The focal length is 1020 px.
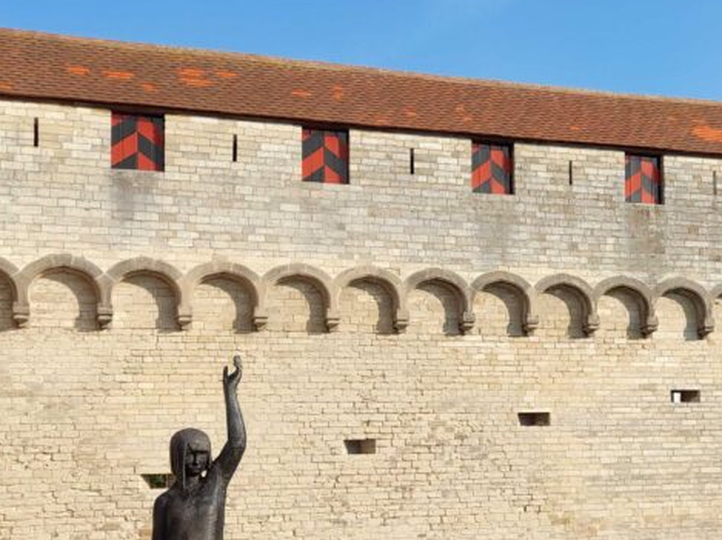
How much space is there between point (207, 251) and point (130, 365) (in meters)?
2.10

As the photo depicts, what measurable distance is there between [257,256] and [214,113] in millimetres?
2342

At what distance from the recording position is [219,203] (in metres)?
16.6

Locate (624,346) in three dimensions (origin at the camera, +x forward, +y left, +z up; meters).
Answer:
(17.50, -4.61, -1.32)

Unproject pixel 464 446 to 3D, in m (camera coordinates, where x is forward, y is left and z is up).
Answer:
(16.53, -1.69, -2.90)

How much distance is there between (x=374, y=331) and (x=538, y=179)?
3966 mm

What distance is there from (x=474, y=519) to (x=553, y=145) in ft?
21.7

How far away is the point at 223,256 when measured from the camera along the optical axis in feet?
53.7

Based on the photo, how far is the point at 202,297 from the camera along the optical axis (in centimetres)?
1632

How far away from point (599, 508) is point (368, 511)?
4.04 m

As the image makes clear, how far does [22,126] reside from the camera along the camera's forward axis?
16251 mm

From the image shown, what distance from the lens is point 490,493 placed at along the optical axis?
16.5 meters

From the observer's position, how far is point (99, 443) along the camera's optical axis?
15.4 metres

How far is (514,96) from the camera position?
63.1 feet

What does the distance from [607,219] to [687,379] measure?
10.4ft

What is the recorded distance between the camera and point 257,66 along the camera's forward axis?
61.3 feet

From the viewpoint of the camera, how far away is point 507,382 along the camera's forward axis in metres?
17.0

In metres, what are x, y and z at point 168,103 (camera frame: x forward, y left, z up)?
(16.71, 2.91, 2.51)
